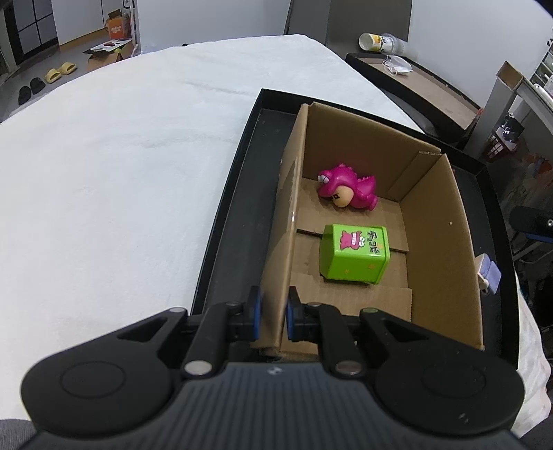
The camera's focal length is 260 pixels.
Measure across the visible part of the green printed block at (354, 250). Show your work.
Physical span: about 4.6 cm
Edges: (353, 281), (356, 226)
Span in the image = sqrt((356 - 353)^2 + (281 - 226)^2) = 55 px
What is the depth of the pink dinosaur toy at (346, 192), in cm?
26.0
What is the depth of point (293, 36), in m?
0.522
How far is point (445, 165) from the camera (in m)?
0.197
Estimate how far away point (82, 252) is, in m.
0.207
